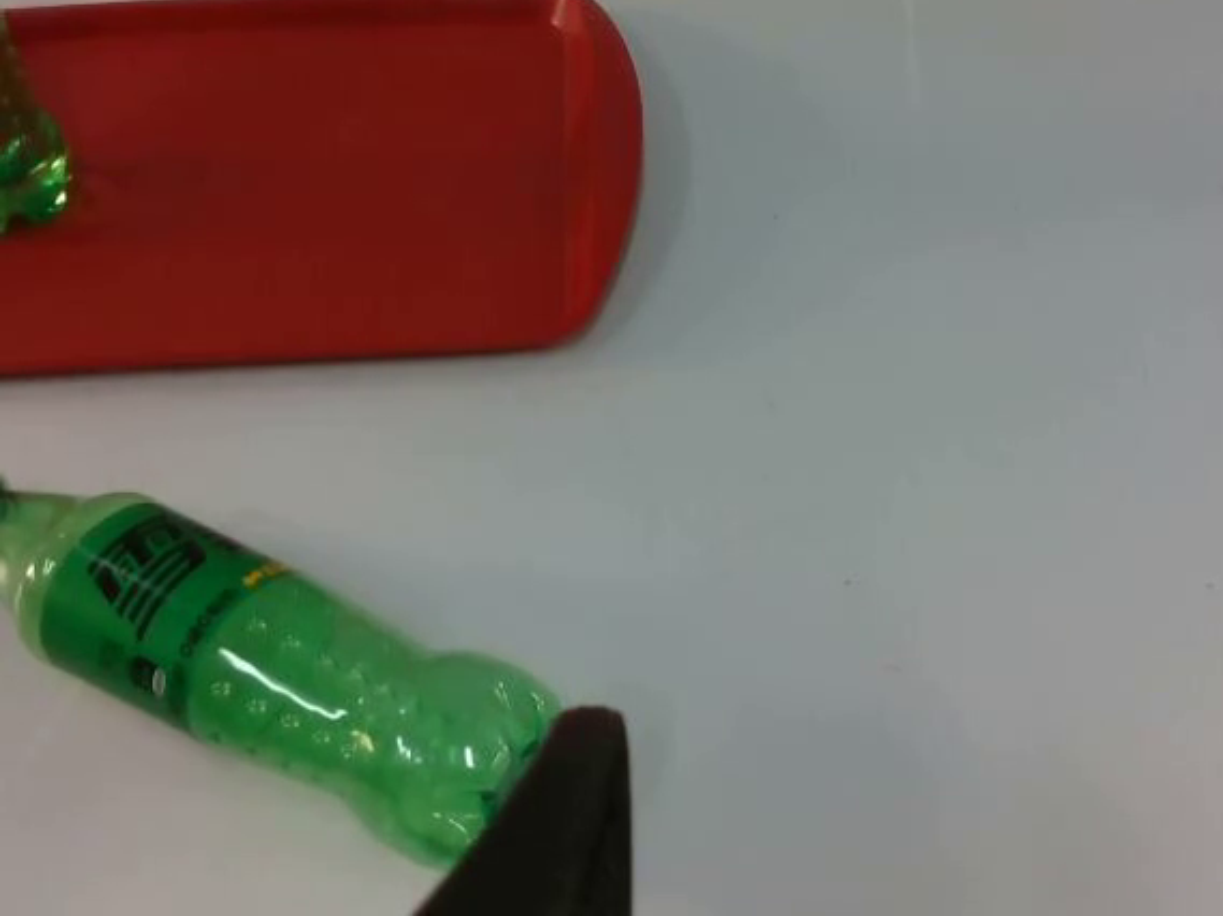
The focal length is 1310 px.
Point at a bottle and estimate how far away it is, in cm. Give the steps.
Pixel: (132, 594)
Endpoints: (207, 740), (292, 571)
Size in pixels = √((292 - 207)² + (740 - 571)²) = 189 px
Actual size ≈ 5.5 cm
Depth = focal length · actual size / size in pixels = 1310 · 5.5 / 189 = 38.1 cm
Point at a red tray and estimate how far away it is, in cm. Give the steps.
Pixel: (355, 173)
Endpoints: (76, 187), (639, 162)
Size in pixels = √((639 - 76)² + (187 - 162)²) = 564 px
Actual size ≈ 26.0 cm
Depth = focal length · actual size / size in pixels = 1310 · 26.0 / 564 = 60.4 cm
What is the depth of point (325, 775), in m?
0.382
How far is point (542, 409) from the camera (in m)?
0.518
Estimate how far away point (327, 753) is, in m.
0.378
